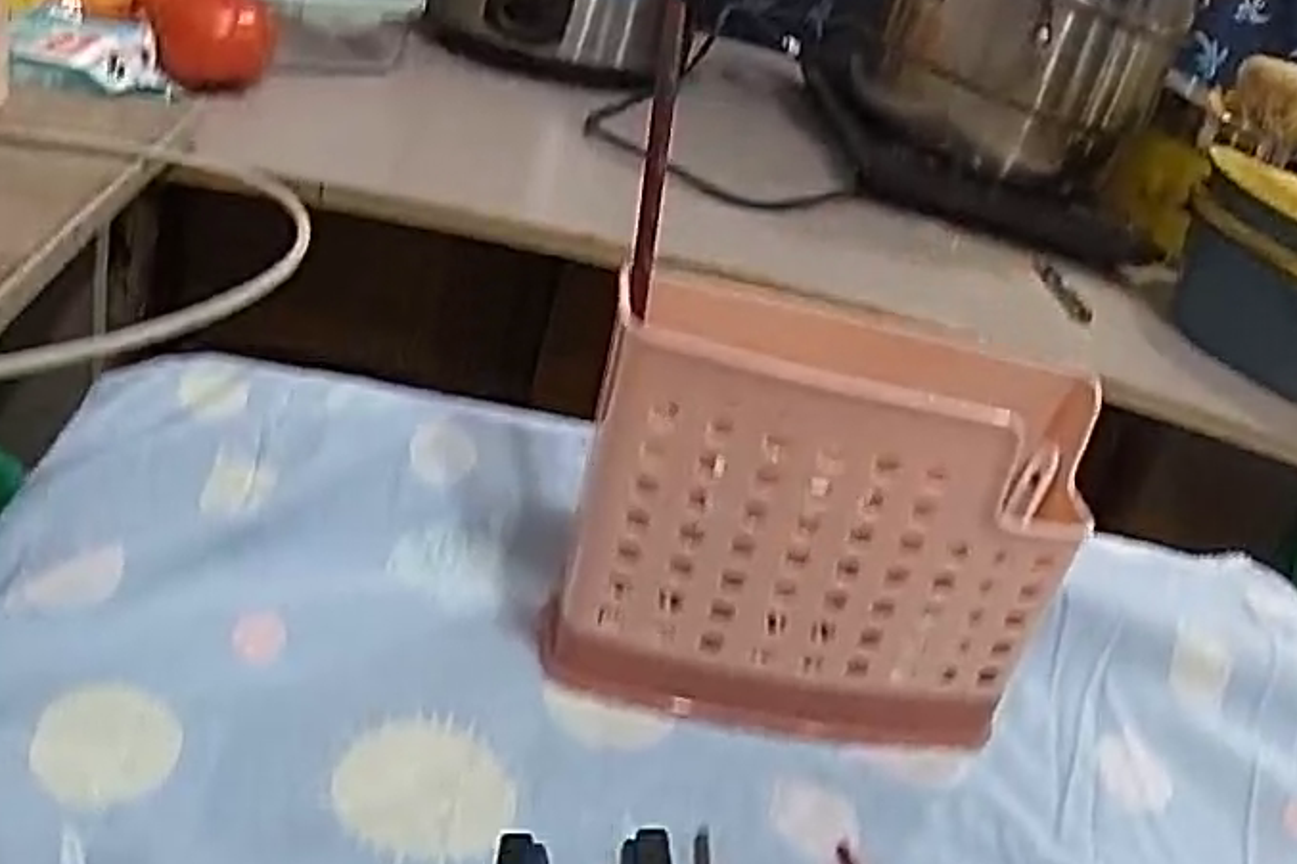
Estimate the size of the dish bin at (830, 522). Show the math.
True size ≈ 15.9 cm
Opposite edges: (780, 730), (876, 318)
Size in the image = √((876 − 780)² + (730 − 318)²) = 423 px
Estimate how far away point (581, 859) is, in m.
0.38
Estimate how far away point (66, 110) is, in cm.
62.6
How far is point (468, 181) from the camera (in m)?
0.73
